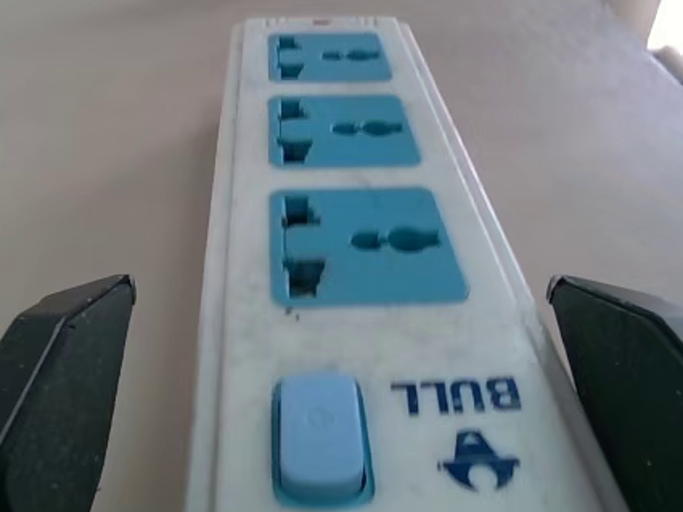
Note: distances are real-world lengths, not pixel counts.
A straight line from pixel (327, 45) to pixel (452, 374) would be 11.7 centimetres long.
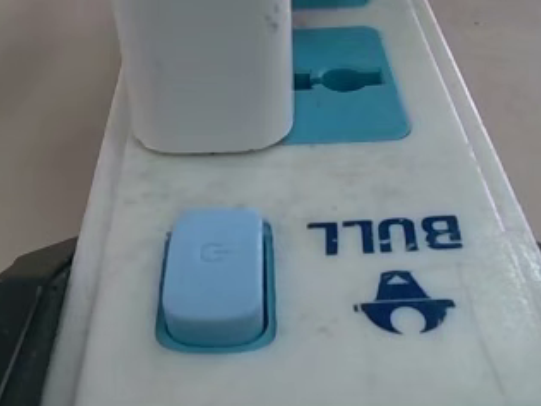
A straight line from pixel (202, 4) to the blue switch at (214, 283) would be 3.4 centimetres long.
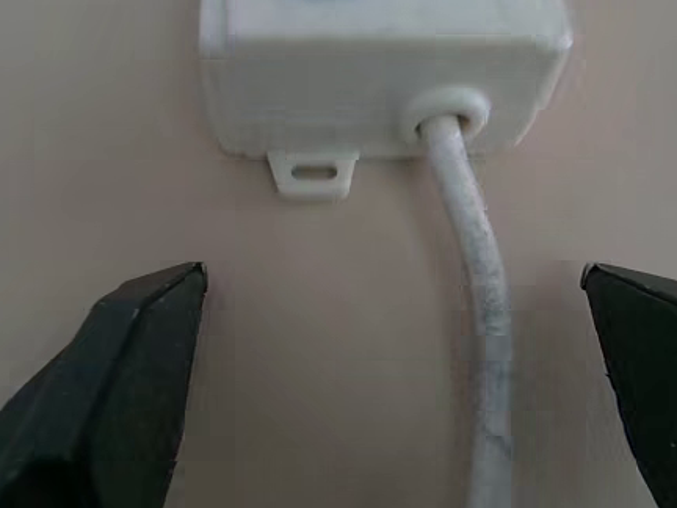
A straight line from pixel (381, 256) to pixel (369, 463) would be 3.5 centimetres long.
